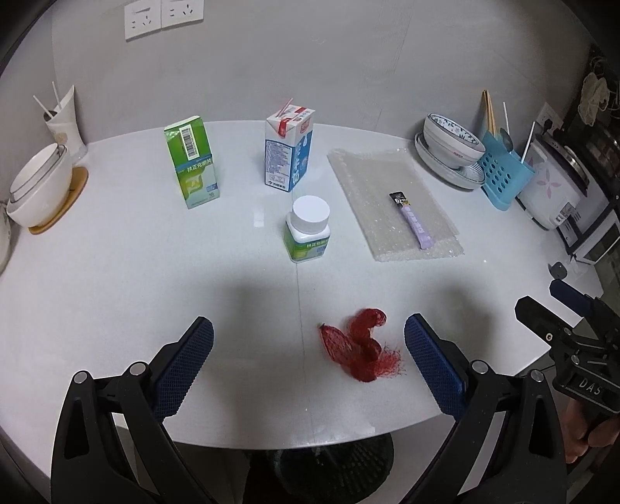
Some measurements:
Compute the depth of the point at (106, 304) in camera coordinates. In centimeters, please.
20.1 centimetres
Compute the depth of the point at (434, 368) in camera coordinates. In centimeters, please.
7.5 centimetres
Compute the depth of the point at (363, 187) in camera coordinates. In centimeters, please.
35.5 centimetres
Compute the depth of the point at (449, 196) in camera coordinates. In centimeters, please.
39.9 centimetres
Compute the depth of the point at (241, 75) in camera coordinates. In centimeters, please.
35.0 centimetres
Compute the depth of the point at (418, 114) in camera coordinates. In centimeters, please.
44.2 centimetres
Along the viewing direction, how far away is the point at (145, 142) (centimeters)?
37.5 centimetres
